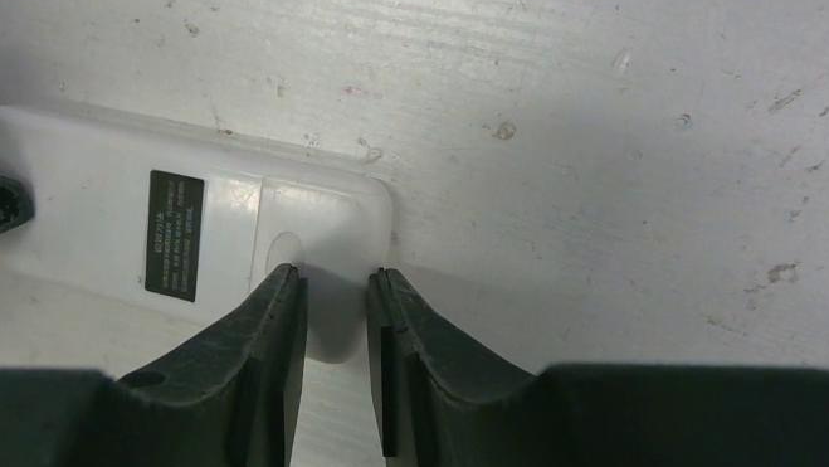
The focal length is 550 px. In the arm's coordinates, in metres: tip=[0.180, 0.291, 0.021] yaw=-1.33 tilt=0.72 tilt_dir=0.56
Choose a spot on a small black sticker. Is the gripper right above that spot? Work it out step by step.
Small black sticker: pixel (175, 200)
Going straight down, the gripper lands at: (336, 275)
Error right in the image ≈ -0.047 m
Error up in the image ≈ 0.019 m
Image right, in the arm's axes = (cos(yaw), sin(yaw)) = (cos(-1.33), sin(-1.33)) = (0.238, -0.971)
Image up, in the arm's axes = (-sin(yaw), cos(yaw)) = (0.971, 0.238)
Move = error right × image right + error up × image up = -0.047 × (0.238, -0.971) + 0.019 × (0.971, 0.238) = (0.007, 0.050) m
Target = tip + move = (0.180, 0.291) + (0.007, 0.050) = (0.187, 0.341) m
Distance to move = √(0.007² + 0.050²) = 0.050 m
Lined up (within 0.02 m)? 0.050 ≥ 0.02, so no
